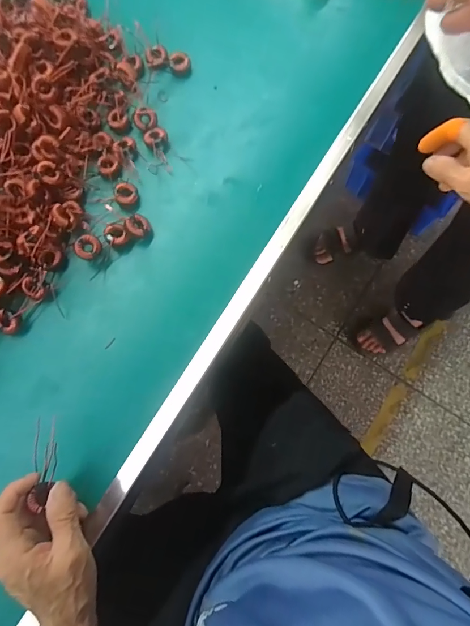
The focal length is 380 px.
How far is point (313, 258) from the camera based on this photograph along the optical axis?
1147 mm

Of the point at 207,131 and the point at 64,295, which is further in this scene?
the point at 207,131

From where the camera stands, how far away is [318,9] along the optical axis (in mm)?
505

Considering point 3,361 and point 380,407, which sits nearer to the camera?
point 3,361

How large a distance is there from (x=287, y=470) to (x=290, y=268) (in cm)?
74.7

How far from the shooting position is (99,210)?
0.441 meters

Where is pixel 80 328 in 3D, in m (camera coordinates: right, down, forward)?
(-0.167, 0.017, 0.415)

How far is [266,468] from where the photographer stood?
0.492m

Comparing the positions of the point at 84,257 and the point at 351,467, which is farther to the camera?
the point at 351,467

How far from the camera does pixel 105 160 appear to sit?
43.7cm

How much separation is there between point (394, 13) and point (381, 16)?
0.053ft

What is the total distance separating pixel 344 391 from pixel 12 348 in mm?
890

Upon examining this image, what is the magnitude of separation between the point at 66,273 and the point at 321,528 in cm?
38.6

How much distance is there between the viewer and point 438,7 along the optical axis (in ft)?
0.987

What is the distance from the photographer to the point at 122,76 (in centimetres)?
45.7

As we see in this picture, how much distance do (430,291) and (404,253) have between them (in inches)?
10.50

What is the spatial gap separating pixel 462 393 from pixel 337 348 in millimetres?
366

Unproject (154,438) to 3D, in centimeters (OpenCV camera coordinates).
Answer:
(-8.0, 12.6, 38.5)

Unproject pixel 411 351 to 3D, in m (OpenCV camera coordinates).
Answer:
(0.511, 0.110, 1.109)

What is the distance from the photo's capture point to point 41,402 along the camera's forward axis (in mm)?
398

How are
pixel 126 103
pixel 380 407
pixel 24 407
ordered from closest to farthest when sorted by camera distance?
pixel 24 407 → pixel 126 103 → pixel 380 407

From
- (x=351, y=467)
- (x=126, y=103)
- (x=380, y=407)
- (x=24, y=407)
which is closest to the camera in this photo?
(x=24, y=407)

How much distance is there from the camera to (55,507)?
0.321 m
